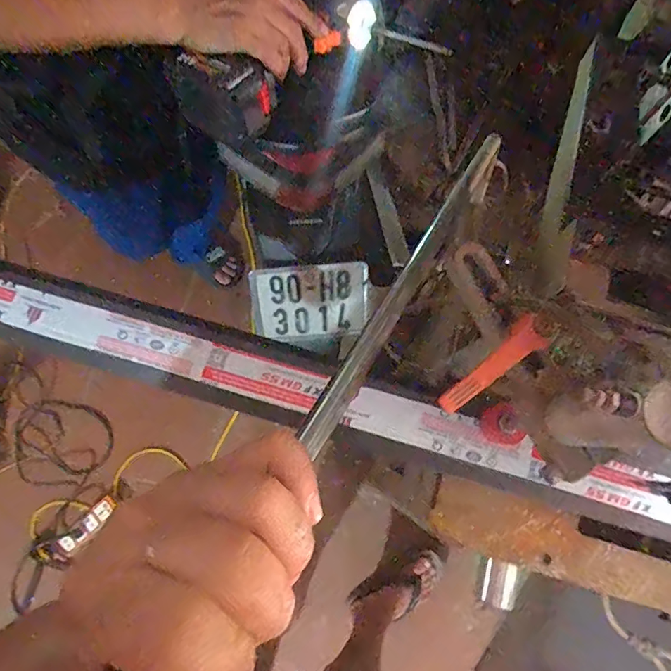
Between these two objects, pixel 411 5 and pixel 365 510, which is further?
pixel 365 510

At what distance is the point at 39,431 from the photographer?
135.5cm

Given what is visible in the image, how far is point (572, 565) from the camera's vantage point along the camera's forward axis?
0.521 meters

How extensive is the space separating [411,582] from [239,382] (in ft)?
3.192

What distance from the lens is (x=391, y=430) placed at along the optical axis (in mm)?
491

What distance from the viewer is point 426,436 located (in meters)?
0.490

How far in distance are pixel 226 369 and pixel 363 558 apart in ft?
3.235

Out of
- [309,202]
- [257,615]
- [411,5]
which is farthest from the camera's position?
[309,202]

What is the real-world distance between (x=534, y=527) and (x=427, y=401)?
190 mm

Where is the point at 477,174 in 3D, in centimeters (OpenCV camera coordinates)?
(16.9, -19.2, 56.4)

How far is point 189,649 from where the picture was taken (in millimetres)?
147

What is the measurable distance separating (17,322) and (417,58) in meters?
0.580

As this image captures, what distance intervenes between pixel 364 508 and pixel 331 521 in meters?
0.874

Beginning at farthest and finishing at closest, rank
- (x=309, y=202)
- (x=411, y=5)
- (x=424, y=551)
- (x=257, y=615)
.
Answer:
(x=424, y=551) → (x=309, y=202) → (x=411, y=5) → (x=257, y=615)

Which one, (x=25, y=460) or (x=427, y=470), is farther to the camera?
(x=25, y=460)

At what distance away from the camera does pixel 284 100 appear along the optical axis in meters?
0.554

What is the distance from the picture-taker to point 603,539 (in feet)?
1.706

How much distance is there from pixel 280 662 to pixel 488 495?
95.4cm

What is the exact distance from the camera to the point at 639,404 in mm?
246

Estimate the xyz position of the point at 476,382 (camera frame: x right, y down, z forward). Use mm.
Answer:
(89, 30, 300)

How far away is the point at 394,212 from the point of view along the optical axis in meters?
0.756

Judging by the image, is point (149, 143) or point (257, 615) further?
point (149, 143)

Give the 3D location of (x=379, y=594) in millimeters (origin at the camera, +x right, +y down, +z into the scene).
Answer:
(113, 666, 1221)
